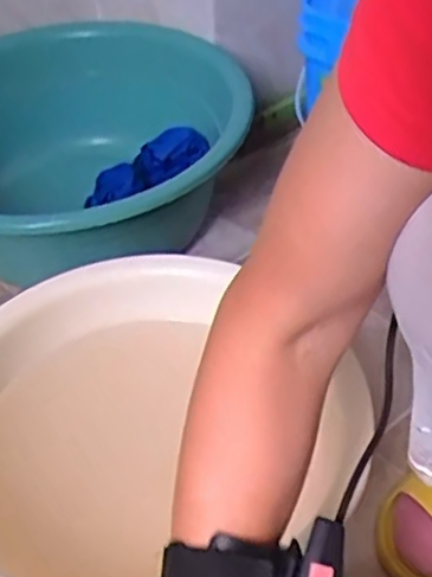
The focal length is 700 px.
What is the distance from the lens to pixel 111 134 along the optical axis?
3.653ft

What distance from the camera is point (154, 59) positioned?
3.714 feet

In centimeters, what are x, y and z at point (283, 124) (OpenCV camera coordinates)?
(10.2, -25.0, 111.2)

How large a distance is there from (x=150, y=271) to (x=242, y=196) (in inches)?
13.27

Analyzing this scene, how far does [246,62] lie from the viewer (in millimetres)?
1015

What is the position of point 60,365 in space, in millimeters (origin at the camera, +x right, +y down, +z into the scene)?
(-166, 83, 738)

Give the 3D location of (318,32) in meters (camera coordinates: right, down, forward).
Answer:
(0.128, -0.320, 0.922)

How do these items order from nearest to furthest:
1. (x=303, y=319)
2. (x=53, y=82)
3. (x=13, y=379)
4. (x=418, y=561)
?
(x=303, y=319), (x=418, y=561), (x=13, y=379), (x=53, y=82)

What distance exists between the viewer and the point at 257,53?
1021 mm

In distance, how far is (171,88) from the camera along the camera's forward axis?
1.15 m

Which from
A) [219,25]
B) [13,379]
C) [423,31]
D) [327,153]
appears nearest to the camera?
[423,31]

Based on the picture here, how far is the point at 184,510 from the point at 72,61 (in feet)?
2.84

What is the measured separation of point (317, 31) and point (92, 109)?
361 mm

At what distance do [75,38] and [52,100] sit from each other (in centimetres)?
11.8

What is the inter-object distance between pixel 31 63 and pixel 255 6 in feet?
1.10

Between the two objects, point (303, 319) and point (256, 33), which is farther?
point (256, 33)

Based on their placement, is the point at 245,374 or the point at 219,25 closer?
the point at 245,374

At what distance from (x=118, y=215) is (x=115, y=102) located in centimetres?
43.0

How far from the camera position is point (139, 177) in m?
0.93

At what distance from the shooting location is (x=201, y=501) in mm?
355

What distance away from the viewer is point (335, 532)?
1.209ft

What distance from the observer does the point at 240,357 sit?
0.37m

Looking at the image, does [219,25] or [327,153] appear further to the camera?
[219,25]
